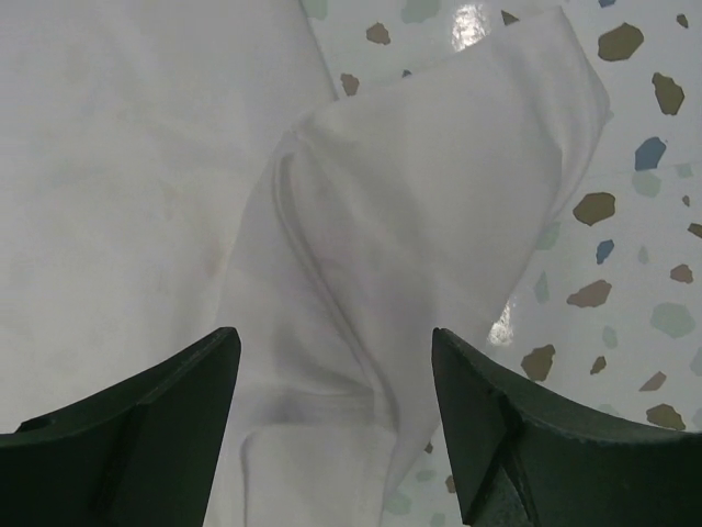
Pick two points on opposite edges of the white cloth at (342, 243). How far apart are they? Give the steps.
True size ≈ 12.9 cm
Opposite edges: (253, 191), (488, 328)
Size in the image = √((488 − 253)² + (328 − 191)²) = 272 px
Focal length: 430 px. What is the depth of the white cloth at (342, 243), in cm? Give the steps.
Distance = focal length × true size / size in the image = 430 × 12.9 / 272 = 20.4 cm
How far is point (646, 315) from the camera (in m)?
0.20
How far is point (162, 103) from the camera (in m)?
0.20
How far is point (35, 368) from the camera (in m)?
0.22
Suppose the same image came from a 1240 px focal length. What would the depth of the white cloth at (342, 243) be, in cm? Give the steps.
Distance = focal length × true size / size in the image = 1240 × 12.9 / 272 = 58.8 cm
